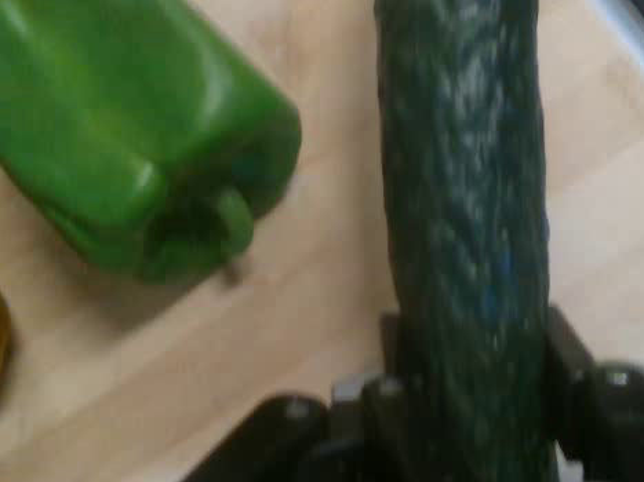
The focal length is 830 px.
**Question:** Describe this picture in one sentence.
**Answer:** A dark gripper is positioned around a cucumber, with a green bell pepper lying nearby on a light wooden surface.

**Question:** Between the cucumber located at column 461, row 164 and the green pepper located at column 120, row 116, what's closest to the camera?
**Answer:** cucumber

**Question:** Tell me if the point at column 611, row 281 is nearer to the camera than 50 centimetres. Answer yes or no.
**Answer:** Yes

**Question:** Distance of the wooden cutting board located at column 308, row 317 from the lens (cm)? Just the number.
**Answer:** 24.1

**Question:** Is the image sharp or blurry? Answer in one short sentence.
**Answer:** The image is rather blurry.

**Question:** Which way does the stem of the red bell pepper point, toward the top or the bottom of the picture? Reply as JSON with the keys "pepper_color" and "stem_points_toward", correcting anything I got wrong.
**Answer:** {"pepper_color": "green, not red", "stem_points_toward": "bottom"}

